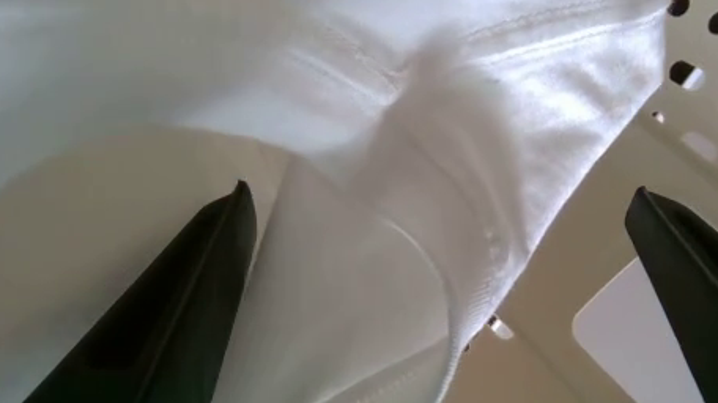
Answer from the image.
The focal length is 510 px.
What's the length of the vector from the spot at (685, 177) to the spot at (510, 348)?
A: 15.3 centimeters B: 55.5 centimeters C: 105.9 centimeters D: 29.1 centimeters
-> A
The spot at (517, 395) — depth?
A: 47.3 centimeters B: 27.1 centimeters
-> B
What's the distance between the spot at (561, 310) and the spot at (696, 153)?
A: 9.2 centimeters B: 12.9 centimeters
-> B
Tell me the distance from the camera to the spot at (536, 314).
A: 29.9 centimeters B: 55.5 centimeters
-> A
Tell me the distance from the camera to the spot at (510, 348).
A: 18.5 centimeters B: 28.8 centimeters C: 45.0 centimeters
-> B
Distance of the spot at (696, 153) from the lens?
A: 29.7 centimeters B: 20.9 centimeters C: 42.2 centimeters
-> A
